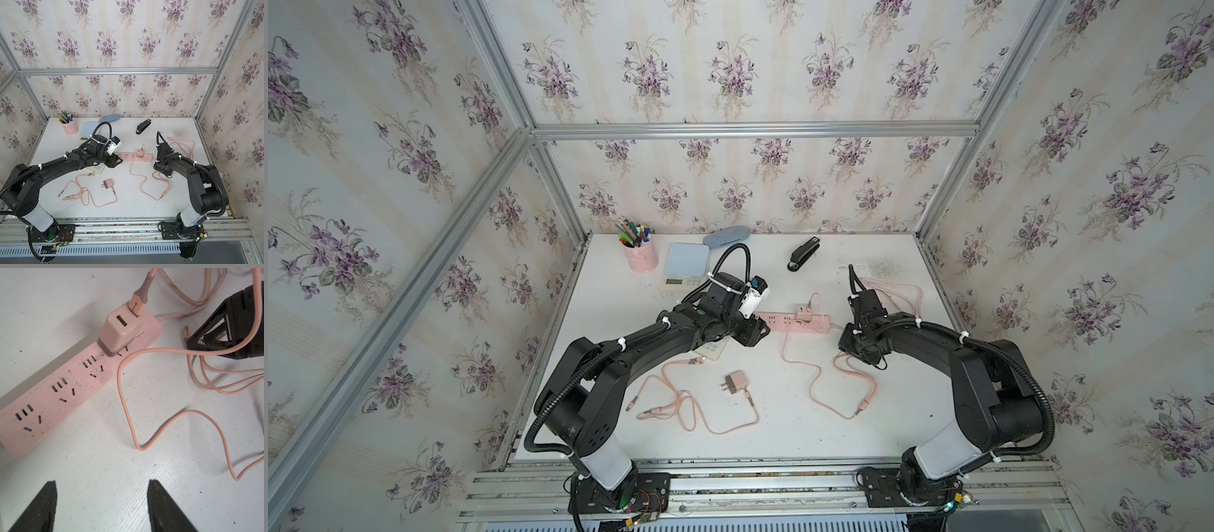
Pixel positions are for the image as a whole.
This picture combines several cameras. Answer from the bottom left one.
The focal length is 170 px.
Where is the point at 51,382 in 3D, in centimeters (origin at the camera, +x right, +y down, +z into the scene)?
(-8.4, -1.7, 16.9)

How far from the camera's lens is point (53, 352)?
0.668ft

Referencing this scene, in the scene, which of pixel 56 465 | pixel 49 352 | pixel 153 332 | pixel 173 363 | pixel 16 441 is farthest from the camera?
pixel 173 363

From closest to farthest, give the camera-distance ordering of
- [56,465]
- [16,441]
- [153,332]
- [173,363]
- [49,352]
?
[16,441]
[56,465]
[49,352]
[153,332]
[173,363]

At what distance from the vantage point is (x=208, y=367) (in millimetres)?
295

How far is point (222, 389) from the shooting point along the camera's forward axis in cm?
29.7

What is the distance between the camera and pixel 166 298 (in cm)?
29.8

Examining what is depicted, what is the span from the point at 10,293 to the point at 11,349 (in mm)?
77

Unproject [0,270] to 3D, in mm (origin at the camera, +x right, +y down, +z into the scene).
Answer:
(-175, -162, 198)

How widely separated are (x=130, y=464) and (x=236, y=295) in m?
0.208

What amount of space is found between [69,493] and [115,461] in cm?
5.9

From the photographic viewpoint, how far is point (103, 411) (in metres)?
0.213

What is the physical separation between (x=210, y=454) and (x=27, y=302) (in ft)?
1.018

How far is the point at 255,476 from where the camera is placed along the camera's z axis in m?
0.281

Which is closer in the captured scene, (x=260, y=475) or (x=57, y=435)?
(x=57, y=435)

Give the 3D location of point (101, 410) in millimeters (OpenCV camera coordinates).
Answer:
(-40, 12, 212)

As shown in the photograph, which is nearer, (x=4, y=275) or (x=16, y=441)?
(x=16, y=441)

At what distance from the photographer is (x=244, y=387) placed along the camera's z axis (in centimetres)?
31.4

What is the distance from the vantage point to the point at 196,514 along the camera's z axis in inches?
9.16

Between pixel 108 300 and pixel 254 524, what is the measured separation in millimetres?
347

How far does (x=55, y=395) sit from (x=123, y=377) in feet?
0.318

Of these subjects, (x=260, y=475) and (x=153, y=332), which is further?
(x=260, y=475)

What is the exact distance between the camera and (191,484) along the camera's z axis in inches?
9.41
